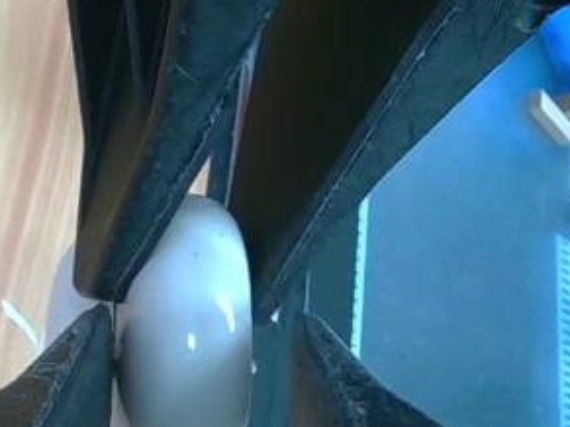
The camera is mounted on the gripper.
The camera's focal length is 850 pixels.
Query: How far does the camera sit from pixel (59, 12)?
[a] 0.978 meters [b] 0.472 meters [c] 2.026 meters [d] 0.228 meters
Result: [b]
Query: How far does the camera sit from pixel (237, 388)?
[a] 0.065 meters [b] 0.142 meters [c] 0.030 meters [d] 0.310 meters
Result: [b]
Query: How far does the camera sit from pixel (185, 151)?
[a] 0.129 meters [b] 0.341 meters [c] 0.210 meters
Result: [a]
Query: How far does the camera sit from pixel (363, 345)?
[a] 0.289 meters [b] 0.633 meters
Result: [b]
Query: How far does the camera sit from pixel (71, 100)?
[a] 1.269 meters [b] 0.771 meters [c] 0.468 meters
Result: [c]
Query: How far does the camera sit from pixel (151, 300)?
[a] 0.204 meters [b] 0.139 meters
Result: [b]
